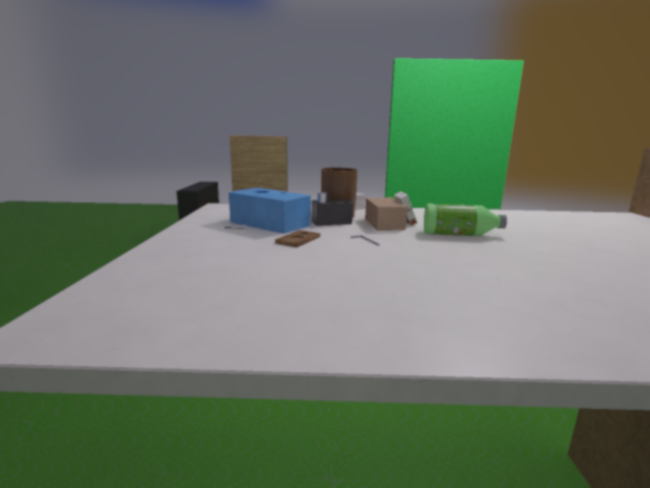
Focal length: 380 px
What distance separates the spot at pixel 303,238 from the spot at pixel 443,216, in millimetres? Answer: Approx. 289 millimetres
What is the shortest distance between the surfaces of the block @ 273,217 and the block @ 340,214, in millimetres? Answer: Approx. 12 millimetres
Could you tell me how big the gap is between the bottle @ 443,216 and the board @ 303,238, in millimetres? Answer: Approx. 220 millimetres
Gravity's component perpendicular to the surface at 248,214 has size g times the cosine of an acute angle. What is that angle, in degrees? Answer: Approx. 90 degrees
